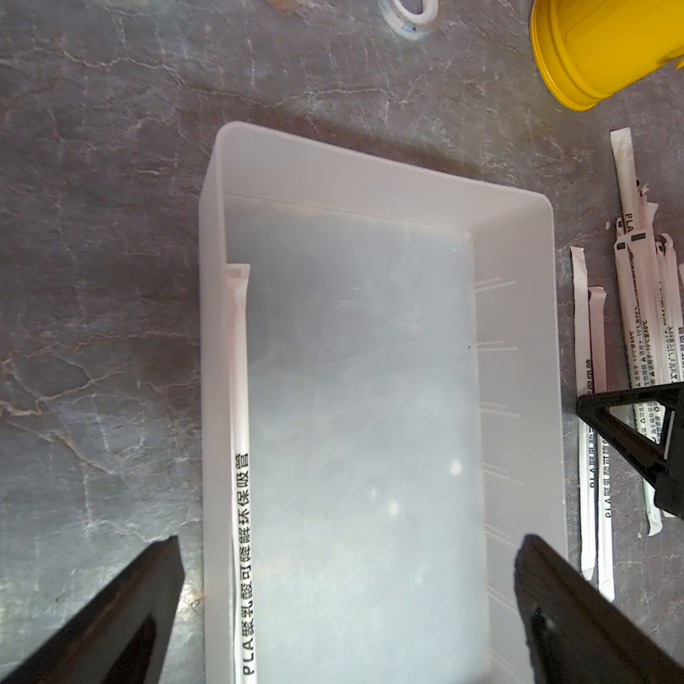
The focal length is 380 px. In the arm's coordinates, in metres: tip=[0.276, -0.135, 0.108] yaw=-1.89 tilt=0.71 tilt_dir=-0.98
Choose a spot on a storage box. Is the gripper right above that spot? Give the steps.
Storage box: pixel (518, 354)
Spot straight below the gripper: (252, 469)
Error right in the image ≈ 0.144 m
Error up in the image ≈ 0.051 m
Image right, in the arm's axes = (cos(yaw), sin(yaw)) = (cos(-1.89), sin(-1.89)) = (-0.314, -0.949)
Image up, in the arm's axes = (-sin(yaw), cos(yaw)) = (0.949, -0.314)
Move = error right × image right + error up × image up = 0.144 × (-0.314, -0.949) + 0.051 × (0.949, -0.314) = (0.003, -0.153) m
Target = tip + move = (0.276, -0.135) + (0.003, -0.153) = (0.279, -0.288) m
Distance to move = √(0.003² + (-0.153)²) = 0.153 m
Lined up (within 0.02 m)? 0.153 ≥ 0.02, so no
